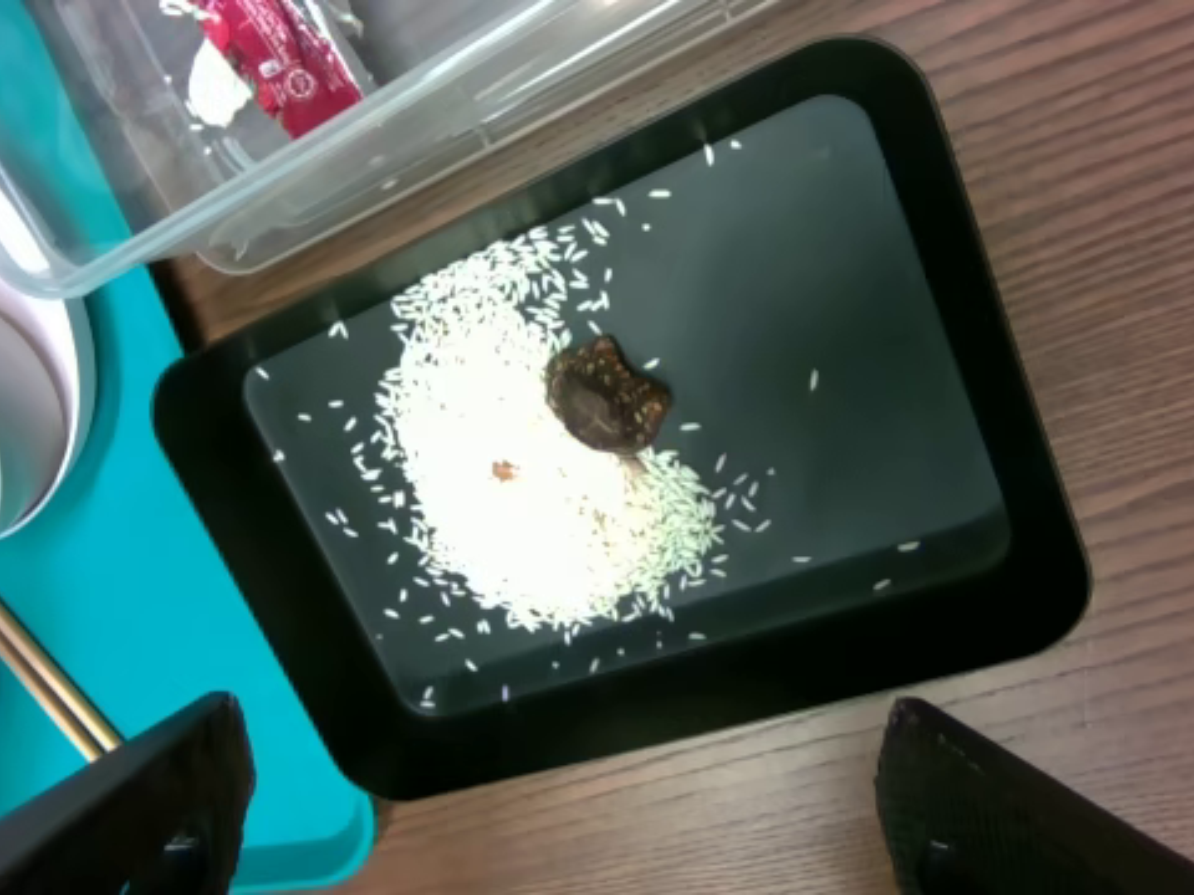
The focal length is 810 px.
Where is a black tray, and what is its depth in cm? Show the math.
Pixel: (802, 264)
Edge pixels: (238, 577), (1002, 322)
Size in the image = √((1002 - 238)² + (577 - 322)²) = 805 px
Real size ≈ 27.1 cm
Depth = focal length · real size / size in the image = 810 · 27.1 / 805 = 27.3 cm
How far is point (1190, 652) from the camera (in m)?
0.27
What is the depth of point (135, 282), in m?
0.31
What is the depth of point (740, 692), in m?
0.28
